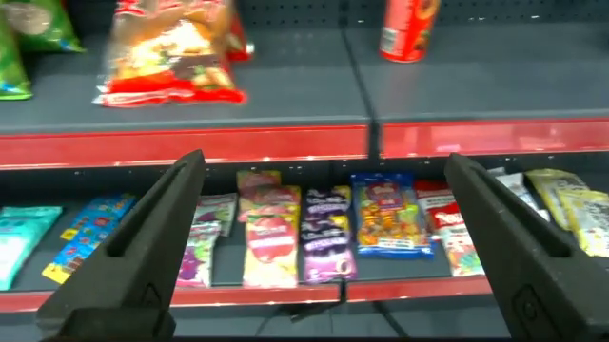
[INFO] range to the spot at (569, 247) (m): 0.08
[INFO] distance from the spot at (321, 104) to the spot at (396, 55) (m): 0.17
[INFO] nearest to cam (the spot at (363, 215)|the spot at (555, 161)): spot at (363, 215)
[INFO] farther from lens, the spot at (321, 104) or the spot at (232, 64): spot at (232, 64)
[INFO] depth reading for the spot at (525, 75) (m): 0.43
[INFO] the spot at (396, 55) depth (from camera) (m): 0.45
